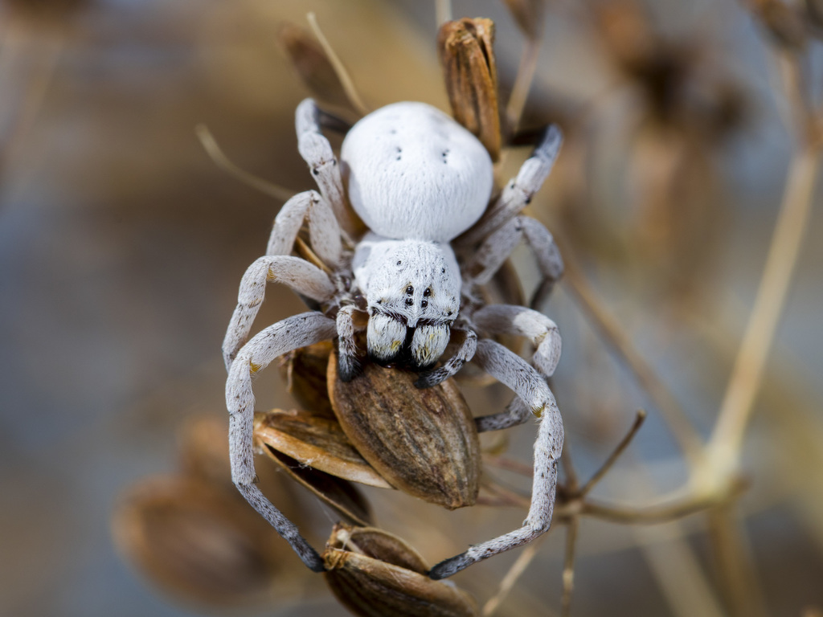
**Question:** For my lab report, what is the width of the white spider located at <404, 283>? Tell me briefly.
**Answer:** I'd put it at 1.3 cm.

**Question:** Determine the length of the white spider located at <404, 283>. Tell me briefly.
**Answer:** Around 1.9 cm, longest side.

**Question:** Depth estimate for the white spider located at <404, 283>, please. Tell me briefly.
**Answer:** Roughly 3.8 cm from the viewpoint.

